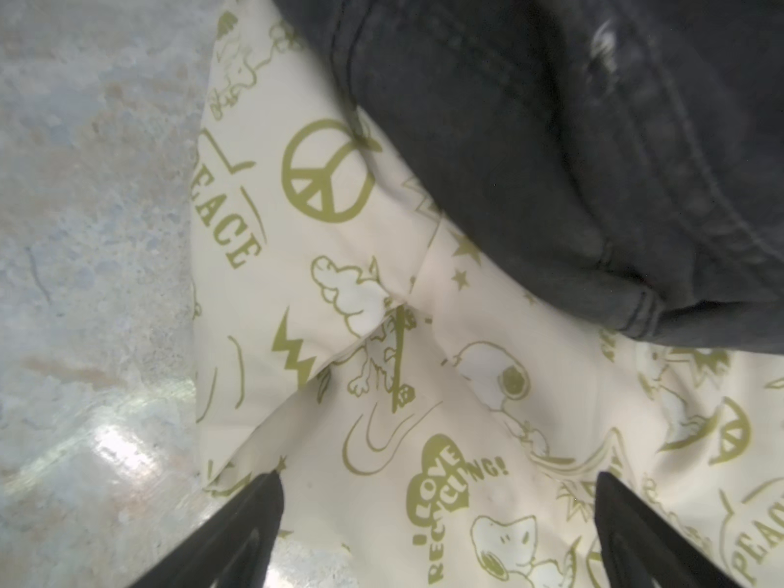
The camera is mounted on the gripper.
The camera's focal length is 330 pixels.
If the centre marker had to be moved to sit on the dark grey garment seen at [666, 154], should the marker go right or left?
=> right
A card covers exactly one half of the image, left or right. Which half must it be if the part of the dark grey garment seen at [666, 154] is showing?
=> left
